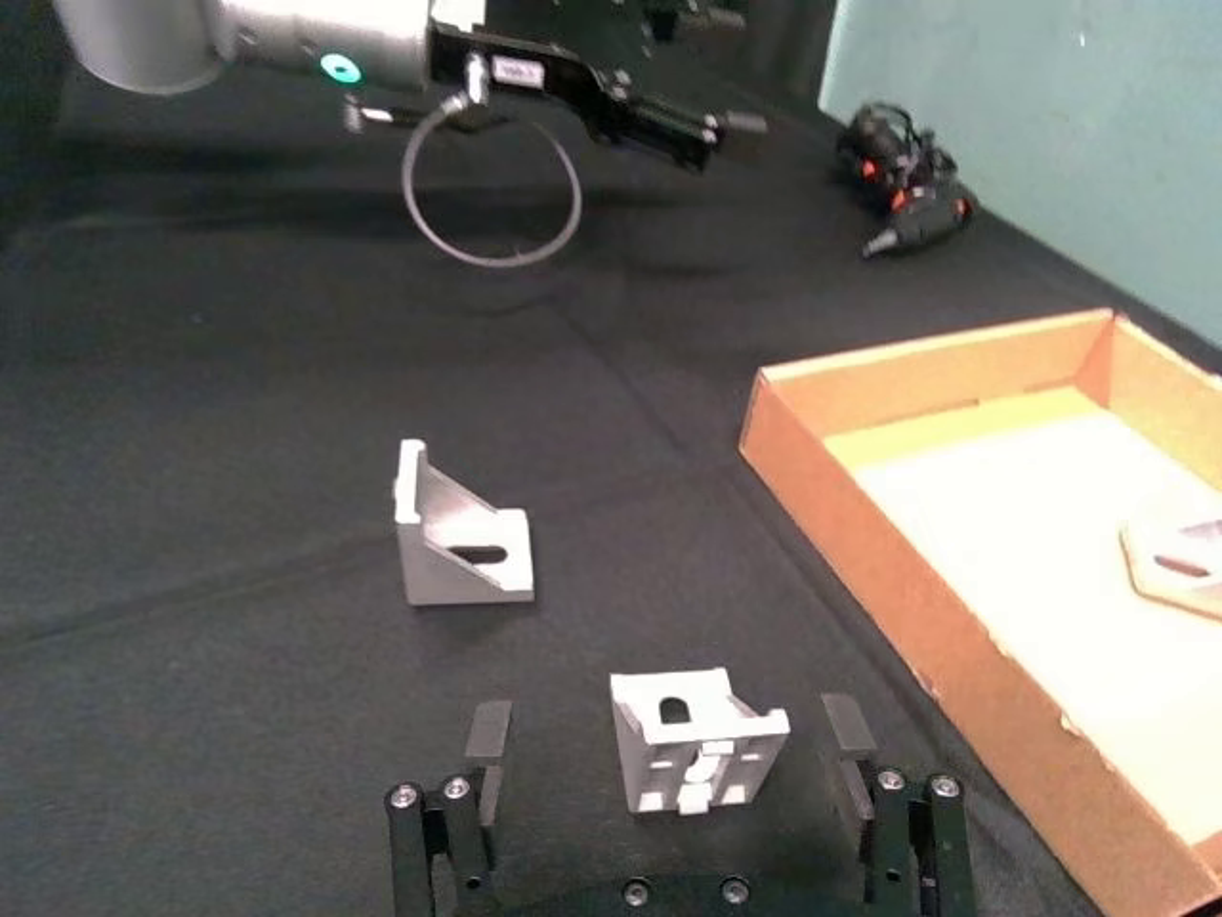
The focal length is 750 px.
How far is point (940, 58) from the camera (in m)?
0.883
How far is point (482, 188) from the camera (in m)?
0.475
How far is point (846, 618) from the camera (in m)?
0.252
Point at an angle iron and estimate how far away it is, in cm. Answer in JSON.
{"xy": [692, 734], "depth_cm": 17.0}
